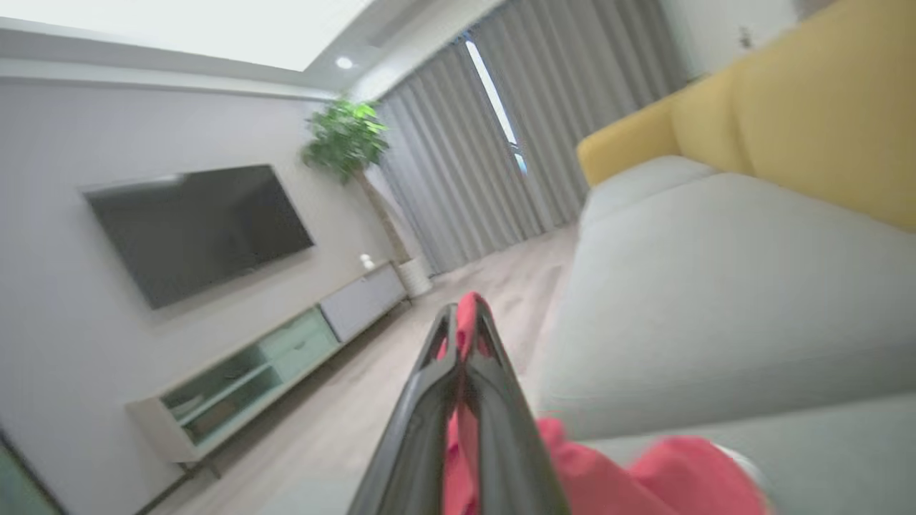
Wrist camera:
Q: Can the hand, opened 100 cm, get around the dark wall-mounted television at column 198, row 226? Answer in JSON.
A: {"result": true}
